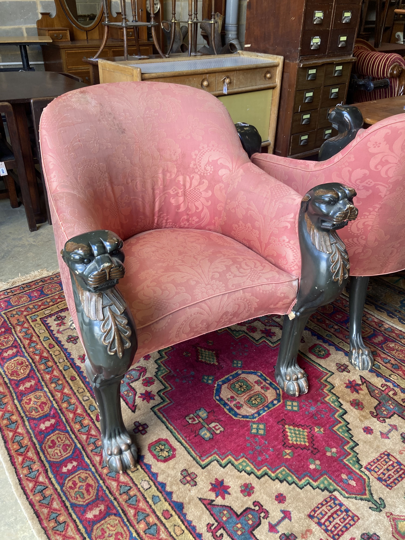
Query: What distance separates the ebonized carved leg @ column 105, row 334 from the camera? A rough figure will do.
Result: That's 5 ft.
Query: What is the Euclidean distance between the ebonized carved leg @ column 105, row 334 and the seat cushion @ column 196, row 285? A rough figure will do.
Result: Around 1 ft, point to point.
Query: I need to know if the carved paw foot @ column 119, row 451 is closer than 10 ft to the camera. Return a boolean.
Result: true
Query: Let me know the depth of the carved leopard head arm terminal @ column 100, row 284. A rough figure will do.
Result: Looks like 4 ft.
